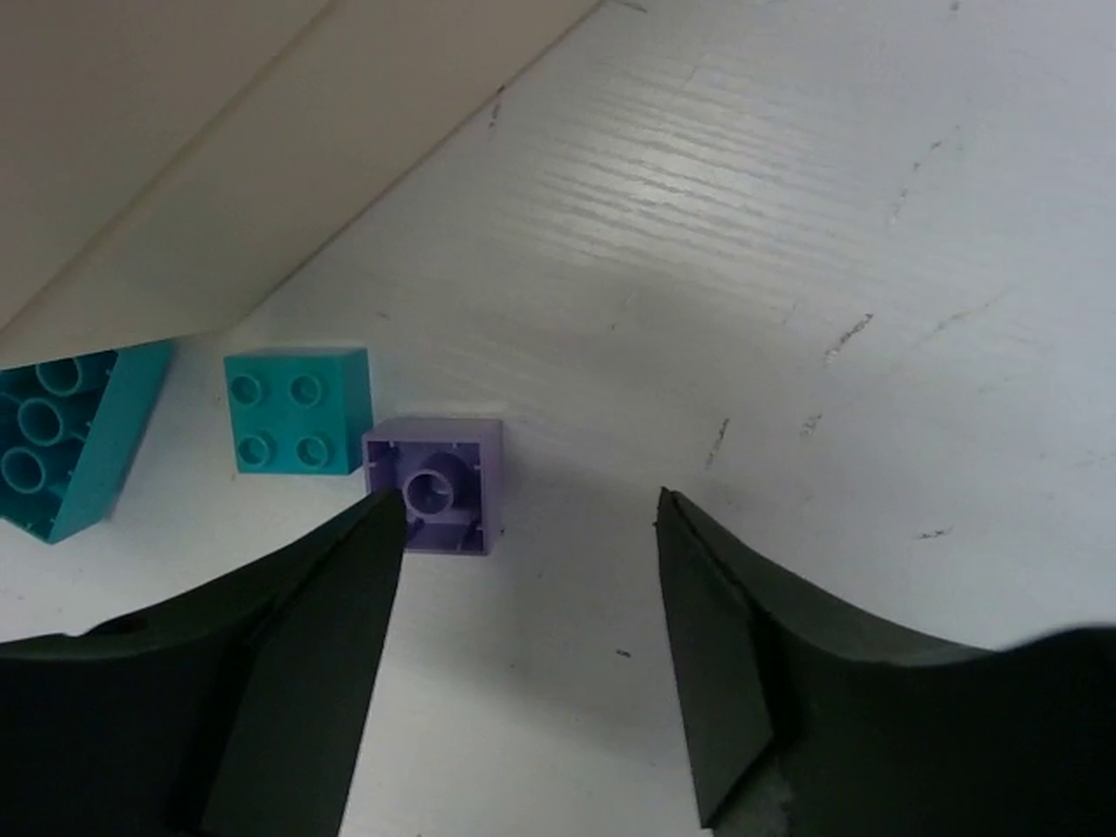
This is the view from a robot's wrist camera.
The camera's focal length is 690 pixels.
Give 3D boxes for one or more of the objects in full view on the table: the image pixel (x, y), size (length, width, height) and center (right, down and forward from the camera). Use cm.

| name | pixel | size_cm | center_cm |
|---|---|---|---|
| teal toy block | [309, 410] | [3.3, 3.2, 2.2] | [-6.7, -0.3, 18.3] |

